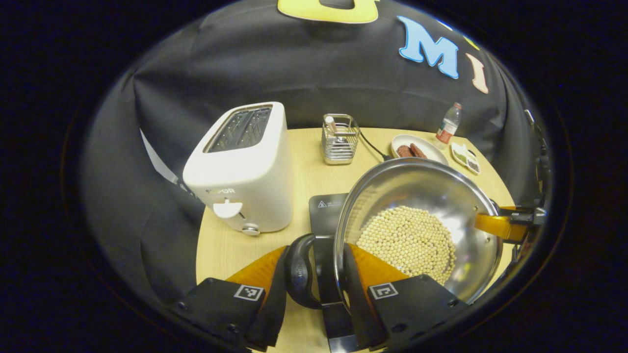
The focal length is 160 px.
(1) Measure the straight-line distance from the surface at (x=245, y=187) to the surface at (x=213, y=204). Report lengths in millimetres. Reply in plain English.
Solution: They're about 69 mm apart.
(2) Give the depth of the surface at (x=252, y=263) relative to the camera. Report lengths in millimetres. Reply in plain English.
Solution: It's 104 mm away.
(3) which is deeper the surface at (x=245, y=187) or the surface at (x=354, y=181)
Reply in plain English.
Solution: I think the surface at (x=354, y=181).
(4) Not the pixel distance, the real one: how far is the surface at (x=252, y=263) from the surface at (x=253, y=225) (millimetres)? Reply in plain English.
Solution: ~122 mm
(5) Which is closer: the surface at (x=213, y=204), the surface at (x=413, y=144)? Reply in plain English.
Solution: The surface at (x=213, y=204) is closer.
